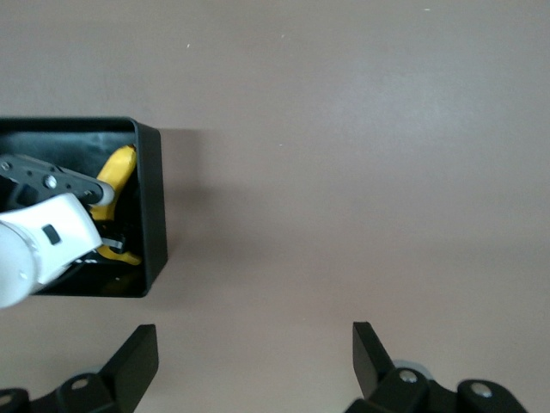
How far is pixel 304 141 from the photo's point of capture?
502 mm

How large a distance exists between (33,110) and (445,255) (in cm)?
68.4

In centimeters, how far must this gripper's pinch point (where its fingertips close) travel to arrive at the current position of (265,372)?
47.5

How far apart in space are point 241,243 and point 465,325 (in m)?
0.396

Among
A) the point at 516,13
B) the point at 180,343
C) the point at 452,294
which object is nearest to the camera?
the point at 516,13

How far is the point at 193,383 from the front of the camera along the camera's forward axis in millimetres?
589

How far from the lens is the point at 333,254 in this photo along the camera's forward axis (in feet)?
1.753

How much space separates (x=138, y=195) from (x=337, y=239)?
322 millimetres

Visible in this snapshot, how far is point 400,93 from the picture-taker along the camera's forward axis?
484 mm

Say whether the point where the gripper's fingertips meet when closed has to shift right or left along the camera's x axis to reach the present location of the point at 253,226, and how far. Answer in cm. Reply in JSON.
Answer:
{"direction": "left", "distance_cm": 2.6}

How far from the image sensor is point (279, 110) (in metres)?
0.495

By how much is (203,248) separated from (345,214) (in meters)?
0.235

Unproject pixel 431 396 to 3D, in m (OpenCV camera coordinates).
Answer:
(0.046, 0.056, 0.098)

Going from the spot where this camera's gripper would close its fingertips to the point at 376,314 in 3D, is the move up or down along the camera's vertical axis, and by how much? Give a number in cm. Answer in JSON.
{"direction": "down", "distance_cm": 11.7}

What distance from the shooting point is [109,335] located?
0.577 metres

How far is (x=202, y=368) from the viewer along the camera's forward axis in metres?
0.583

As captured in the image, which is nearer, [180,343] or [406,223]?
[406,223]

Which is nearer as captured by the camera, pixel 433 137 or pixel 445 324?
pixel 433 137

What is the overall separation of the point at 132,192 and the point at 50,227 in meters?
0.252

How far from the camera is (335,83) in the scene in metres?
0.485

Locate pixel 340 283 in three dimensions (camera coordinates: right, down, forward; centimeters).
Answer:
(10.4, 12.3, 54.3)

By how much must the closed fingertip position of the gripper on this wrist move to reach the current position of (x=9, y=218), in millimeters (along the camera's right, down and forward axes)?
(-208, -51, 105)

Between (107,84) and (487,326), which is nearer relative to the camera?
(107,84)

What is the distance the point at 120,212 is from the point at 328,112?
36.1 cm

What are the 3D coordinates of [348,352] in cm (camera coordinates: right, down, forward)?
(12.2, 24.7, 56.6)

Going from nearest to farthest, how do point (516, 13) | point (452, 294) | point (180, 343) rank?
point (516, 13) → point (452, 294) → point (180, 343)

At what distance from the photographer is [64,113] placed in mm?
506
